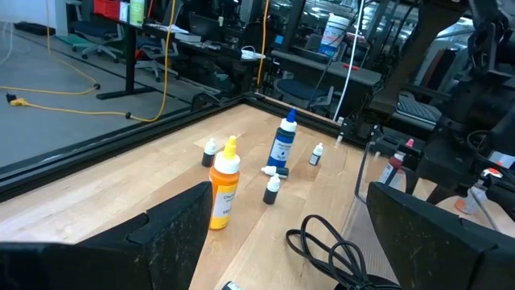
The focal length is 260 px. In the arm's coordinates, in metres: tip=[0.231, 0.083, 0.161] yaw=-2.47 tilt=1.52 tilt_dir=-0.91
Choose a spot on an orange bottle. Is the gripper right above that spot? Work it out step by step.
Orange bottle: pixel (224, 192)
Where the gripper would land: below the image
Gap right in the image ≈ -0.021 m
Gap up in the image ≈ 0.163 m
Image right, in the arm's axes = (cos(yaw), sin(yaw)) = (cos(-2.47), sin(-2.47)) = (-0.783, -0.622)
Image up, in the arm's axes = (-sin(yaw), cos(yaw)) = (0.622, -0.783)
Move = gap right × image right + gap up × image up = -0.021 × (-0.783, -0.622) + 0.163 × (0.622, -0.783) = (0.118, -0.115) m
Goal = tip + move = (0.231, 0.083) + (0.118, -0.115) = (0.349, -0.032) m
Length of the move = √(0.118² + (-0.115)²) = 0.165 m
Lined up (within 0.02 m)? 0.165 ≥ 0.02, so no
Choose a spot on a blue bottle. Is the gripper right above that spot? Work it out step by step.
Blue bottle: pixel (282, 143)
Where the gripper would land: below the image
Gap right in the image ≈ 0.056 m
Gap up in the image ≈ 0.329 m
Image right, in the arm's axes = (cos(yaw), sin(yaw)) = (cos(-2.47), sin(-2.47)) = (-0.783, -0.622)
Image up, in the arm's axes = (-sin(yaw), cos(yaw)) = (0.622, -0.783)
Move = gap right × image right + gap up × image up = 0.056 × (-0.783, -0.622) + 0.329 × (0.622, -0.783) = (0.161, -0.292) m
Goal = tip + move = (0.231, 0.083) + (0.161, -0.292) = (0.392, -0.209) m
Length of the move = √(0.161² + (-0.292)²) = 0.333 m
Lined up (within 0.02 m)? 0.333 ≥ 0.02, so no
